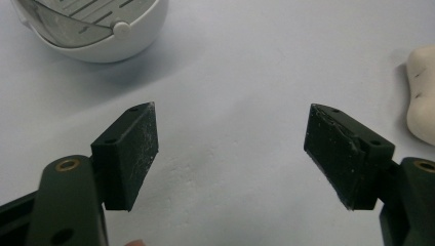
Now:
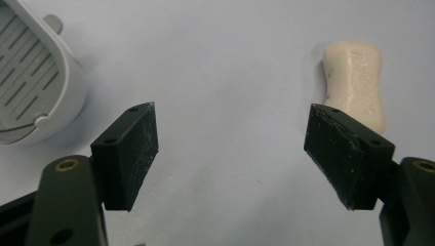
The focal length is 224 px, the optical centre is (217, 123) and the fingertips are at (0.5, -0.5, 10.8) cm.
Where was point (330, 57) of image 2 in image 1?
[421, 59]
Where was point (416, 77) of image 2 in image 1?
out of view
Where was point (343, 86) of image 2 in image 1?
[433, 86]
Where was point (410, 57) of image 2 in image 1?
out of view
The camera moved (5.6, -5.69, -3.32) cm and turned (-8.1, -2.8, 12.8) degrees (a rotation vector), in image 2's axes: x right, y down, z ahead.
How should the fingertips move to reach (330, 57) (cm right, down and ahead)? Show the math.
Match in image 1: (421, 59)
Lens distortion: small
Corrected for the turn = (421, 59) rotated by (8.1, 2.8, -12.8) degrees = (432, -32)
Parallax in x = 432 - 330 = 102 px
Pixels from centre = 432 - 217 = 215 px
Depth = (focal length * move right - pixels from centre * move ahead) / parallax = (224 * 5.6 - 215 * (-3.32)) / 102 = (1254.4 - (-713.8)) / 102 = 1968.2 / 102 = 19.3 cm
Right of the camera = (x - centre x) * depth / focal length = (330 - 217) * 19.3 / 224 = 9.7 cm
Down from the camera = (y - centre y) * depth / focal length = (57 - 123) * 19.3 / 224 = -5.7 cm
From the fingertips = (right, down, depth) - fingertips = (9.7, -5.7, 19.3) - (0.5, -0.5, 10.8) = (9.2, -5.2, 8.5) cm
Would the fingertips close on that exact spot? no
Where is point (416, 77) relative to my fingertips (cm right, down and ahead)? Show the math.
Match in image 1: out of view, so can't triangulate
Depth ≈ 22.1 cm
Right of the camera ≈ 19.8 cm
Down from the camera ≈ -4.6 cm
From the fingertips = (right, down, depth) - fingertips = (19.8, -4.6, 22.1) - (0.5, -0.5, 10.8) = (19.3, -4.1, 11.3) cm
Would the fingertips close on that exact spot? no
